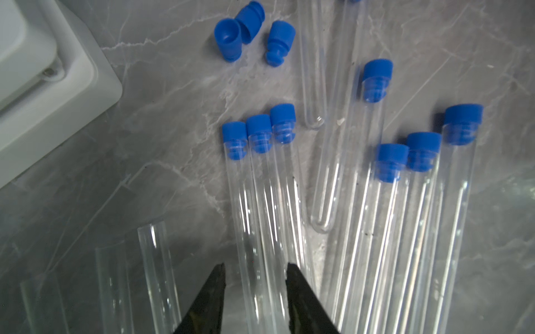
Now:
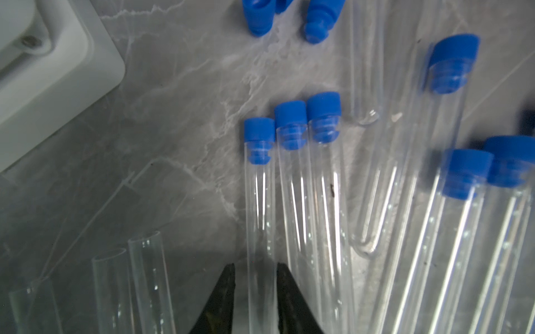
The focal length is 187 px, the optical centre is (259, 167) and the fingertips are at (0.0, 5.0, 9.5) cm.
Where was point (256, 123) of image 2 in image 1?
[231, 126]
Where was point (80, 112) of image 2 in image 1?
[83, 126]
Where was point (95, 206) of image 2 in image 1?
[96, 205]
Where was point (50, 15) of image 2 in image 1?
[63, 49]
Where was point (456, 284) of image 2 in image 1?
[392, 252]
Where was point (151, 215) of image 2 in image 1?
[145, 211]
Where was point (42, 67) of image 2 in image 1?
[56, 89]
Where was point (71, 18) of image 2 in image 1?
[80, 51]
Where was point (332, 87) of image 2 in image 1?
[290, 100]
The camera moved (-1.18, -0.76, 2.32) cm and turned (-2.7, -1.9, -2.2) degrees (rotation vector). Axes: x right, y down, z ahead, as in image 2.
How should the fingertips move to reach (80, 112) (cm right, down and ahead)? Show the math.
Same point in image 1: (83, 126)
Lens distortion: small
Without the rotation = (83, 126) rotated by (2.7, 1.9, 2.2) degrees = (94, 112)
Shift in x = 94 - 80 = 14 px
Pixels from centre = 94 - 259 = -165 px
Depth = (focal length × move right - pixels from centre × move ahead) / shift = (187 × (-1.18) - (-165) × 2.32) / 14 = (-220.66 - (-382.8)) / 14 = 162.14 / 14 = 11.6 cm
Right of the camera ≈ -11.1 cm
Down from the camera ≈ -3.2 cm
From the fingertips = (right, down, depth) - fingertips = (-11.1, -3.2, 11.6) - (0.0, 5.0, 9.5) = (-11.1, -8.2, 2.1) cm
Between the fingers? no
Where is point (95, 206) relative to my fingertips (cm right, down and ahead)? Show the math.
Same point in image 1: (96, 205)
Lens distortion: small
Without the rotation = (96, 205) rotated by (2.7, 1.9, 2.2) degrees = (107, 189)
Shift in y = 189 - 206 = -17 px
Pixels from centre = 189 - 167 = 22 px
Depth = (focal length × move down - pixels from centre × move ahead) / shift = (187 × (-0.76) - 22 × 2.32) / (-17) = (-142.12 - 51.04) / (-17) = -193.16 / (-17) = 11.4 cm
Right of the camera ≈ -10.0 cm
Down from the camera ≈ 2.2 cm
From the fingertips = (right, down, depth) - fingertips = (-10.0, 2.2, 11.4) - (0.0, 5.0, 9.5) = (-10.0, -2.8, 1.9) cm
Between the fingers? no
